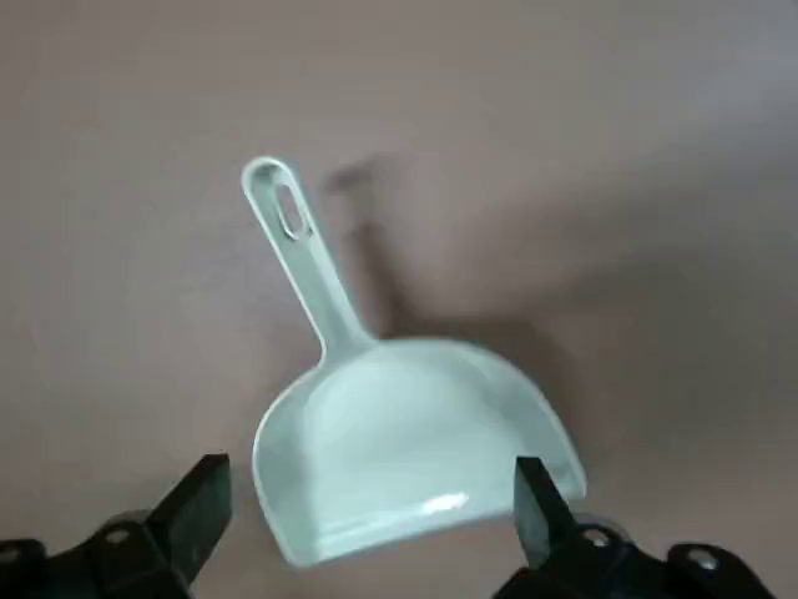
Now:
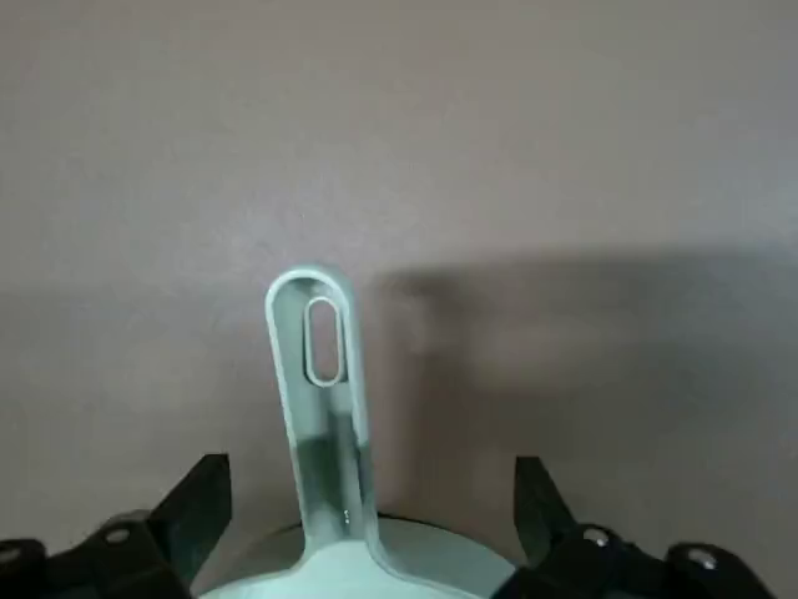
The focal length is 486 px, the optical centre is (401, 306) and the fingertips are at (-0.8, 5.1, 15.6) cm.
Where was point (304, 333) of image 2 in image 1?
[275, 207]
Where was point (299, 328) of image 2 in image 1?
[271, 202]
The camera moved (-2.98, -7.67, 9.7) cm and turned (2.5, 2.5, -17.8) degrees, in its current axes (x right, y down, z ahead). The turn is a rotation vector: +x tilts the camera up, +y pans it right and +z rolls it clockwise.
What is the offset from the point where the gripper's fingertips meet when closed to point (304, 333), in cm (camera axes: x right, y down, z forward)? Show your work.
In image 1: (275, 207)
Lens distortion: small
Corrected for the turn = (275, 207) rotated by (-2.5, -2.5, 17.8) degrees = (287, 191)
Shift in y = 191 − 333 = -142 px
Pixels from centre = 191 − 306 = -115 px
Depth = (focal length × move down − pixels from centre × move ahead) / shift = (486 × (-7.67) − (-115) × 9.7) / (-142) = (-3727.62 − (-1115.5)) / (-142) = -2612.12 / (-142) = 18.4 cm
Right of the camera = (x − centre x) × depth / focal length = (304 − 401) × 18.4 / 486 = -3.7 cm
Down from the camera = (y − centre y) × depth / focal length = (333 − 306) × 18.4 / 486 = 1.0 cm
From the fingertips = (right, down, depth) − fingertips = (-3.7, 1.0, 18.4) − (-0.8, 5.1, 15.6) = (-2.9, -4.1, 2.8) cm
Between the fingers? no
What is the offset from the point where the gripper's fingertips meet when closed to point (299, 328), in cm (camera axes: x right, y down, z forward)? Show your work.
In image 1: (271, 202)
Lens distortion: small
Corrected for the turn = (271, 202) rotated by (-2.5, -2.5, 17.8) degrees = (285, 185)
Shift in y = 185 − 328 = -143 px
Pixels from centre = 185 − 306 = -121 px
Depth = (focal length × move down − pixels from centre × move ahead) / shift = (486 × (-7.67) − (-121) × 9.7) / (-143) = (-3727.62 − (-1173.7)) / (-143) = -2553.92 / (-143) = 17.9 cm
Right of the camera = (x − centre x) × depth / focal length = (299 − 401) × 17.9 / 486 = -3.8 cm
Down from the camera = (y − centre y) × depth / focal length = (328 − 306) × 17.9 / 486 = 0.8 cm
From the fingertips = (right, down, depth) − fingertips = (-3.8, 0.8, 17.9) − (-0.8, 5.1, 15.6) = (-3.0, -4.3, 2.3) cm
Between the fingers? no
